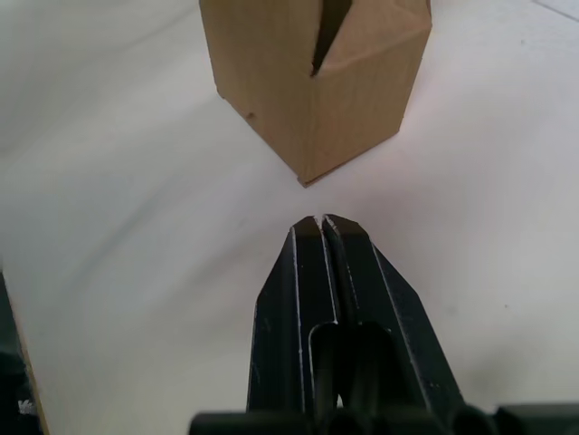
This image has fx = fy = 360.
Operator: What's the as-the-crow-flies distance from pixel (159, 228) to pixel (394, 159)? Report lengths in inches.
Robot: ~5 inches
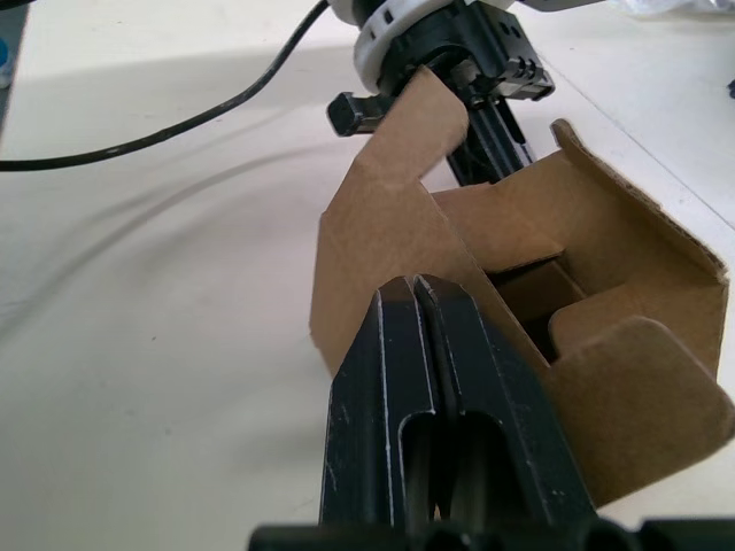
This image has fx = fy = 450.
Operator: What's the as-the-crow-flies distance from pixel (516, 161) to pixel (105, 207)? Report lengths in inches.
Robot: ~8 inches
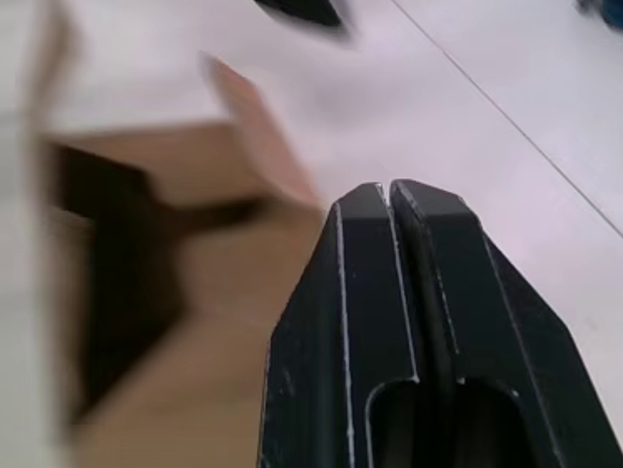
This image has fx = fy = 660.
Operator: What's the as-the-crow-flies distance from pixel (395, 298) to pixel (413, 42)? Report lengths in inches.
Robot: ~13 inches
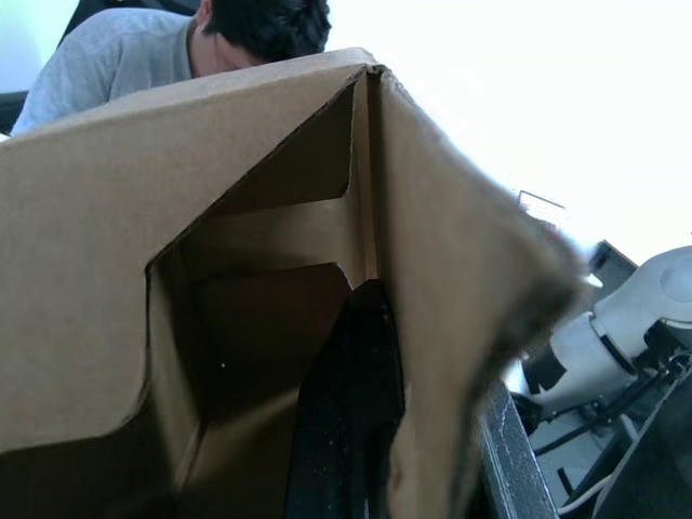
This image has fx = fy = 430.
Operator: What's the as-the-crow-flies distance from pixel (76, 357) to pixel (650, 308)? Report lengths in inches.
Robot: ~14 inches
